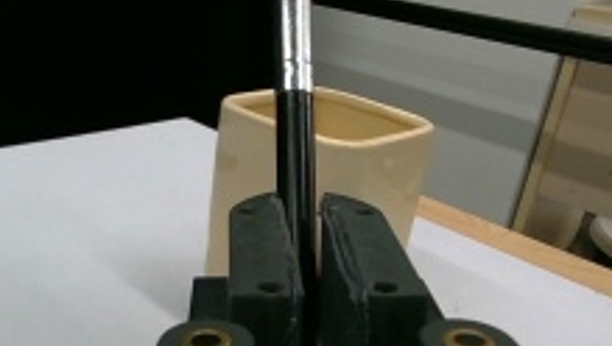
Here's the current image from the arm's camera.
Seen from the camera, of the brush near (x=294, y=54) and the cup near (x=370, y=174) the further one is the cup.
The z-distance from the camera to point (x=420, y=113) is 160.5 centimeters.
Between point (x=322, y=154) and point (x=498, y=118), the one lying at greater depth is point (x=498, y=118).
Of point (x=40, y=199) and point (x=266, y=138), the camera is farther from point (x=40, y=199).
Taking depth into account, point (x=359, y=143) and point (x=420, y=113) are 139.1 centimeters apart.
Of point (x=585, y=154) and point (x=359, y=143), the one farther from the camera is point (x=585, y=154).
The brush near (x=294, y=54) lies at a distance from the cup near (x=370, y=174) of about 15.9 centimeters.
